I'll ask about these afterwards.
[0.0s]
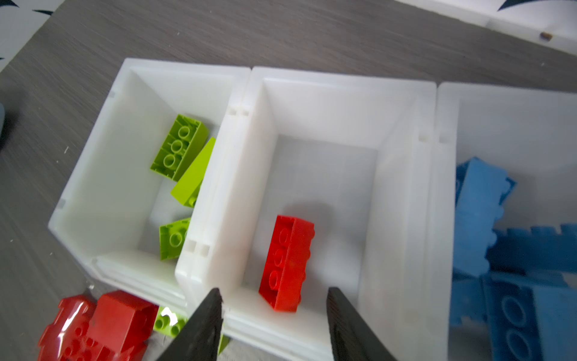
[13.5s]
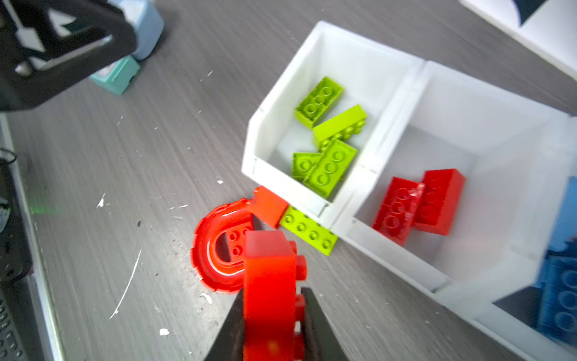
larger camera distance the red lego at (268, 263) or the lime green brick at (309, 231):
the lime green brick
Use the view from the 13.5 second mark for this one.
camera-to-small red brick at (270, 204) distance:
9 inches
